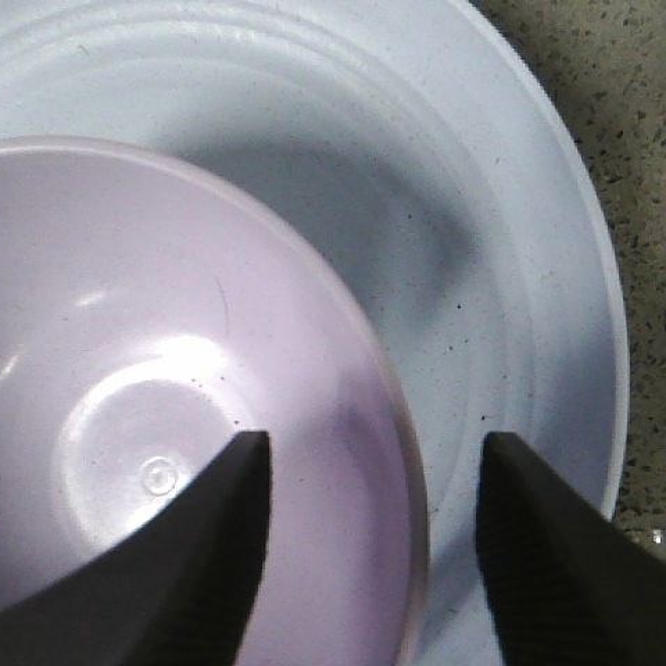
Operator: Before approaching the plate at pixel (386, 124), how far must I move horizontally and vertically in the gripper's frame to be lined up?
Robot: Shift 3 millimetres right and 53 millimetres up.
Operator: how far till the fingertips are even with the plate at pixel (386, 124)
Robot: 74 millimetres from the fingertips.
